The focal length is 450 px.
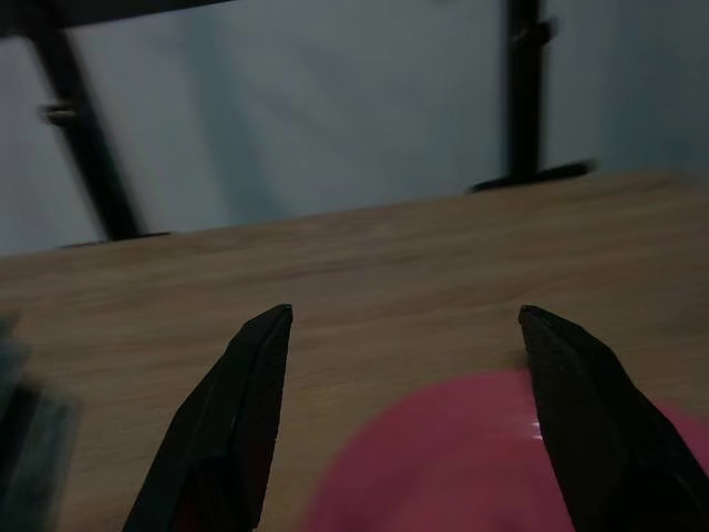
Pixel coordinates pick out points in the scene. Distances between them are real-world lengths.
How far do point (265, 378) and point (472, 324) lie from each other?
0.760 ft

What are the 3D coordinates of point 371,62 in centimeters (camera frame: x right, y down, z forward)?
(3.8, -38.7, 87.6)

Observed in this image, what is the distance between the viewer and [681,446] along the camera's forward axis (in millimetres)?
67

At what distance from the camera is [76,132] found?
819mm

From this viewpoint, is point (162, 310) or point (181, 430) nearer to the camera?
point (181, 430)

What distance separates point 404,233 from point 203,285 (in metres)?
0.195

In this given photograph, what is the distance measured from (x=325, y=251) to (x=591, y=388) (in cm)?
36.3

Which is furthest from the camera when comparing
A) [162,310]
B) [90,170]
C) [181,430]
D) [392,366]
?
[90,170]

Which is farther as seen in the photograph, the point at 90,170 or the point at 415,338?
the point at 90,170

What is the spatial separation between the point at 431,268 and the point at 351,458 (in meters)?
0.197

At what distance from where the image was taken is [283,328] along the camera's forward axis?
0.096m

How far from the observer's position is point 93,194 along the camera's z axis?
844 mm

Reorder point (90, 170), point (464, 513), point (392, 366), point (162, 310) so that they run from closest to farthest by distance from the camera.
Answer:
point (464, 513)
point (392, 366)
point (162, 310)
point (90, 170)

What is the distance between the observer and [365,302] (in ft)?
1.110

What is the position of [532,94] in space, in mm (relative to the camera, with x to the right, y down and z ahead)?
(309, -285, 766)

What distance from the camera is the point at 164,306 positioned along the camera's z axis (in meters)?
0.387

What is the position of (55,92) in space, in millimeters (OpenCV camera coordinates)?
(-524, -298, 796)

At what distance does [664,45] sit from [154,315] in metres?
1.001

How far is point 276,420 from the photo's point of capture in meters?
0.090

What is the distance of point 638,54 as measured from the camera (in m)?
0.854

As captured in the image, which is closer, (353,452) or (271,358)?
(271,358)

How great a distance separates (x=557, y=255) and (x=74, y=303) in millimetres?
429

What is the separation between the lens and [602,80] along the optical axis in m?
0.873
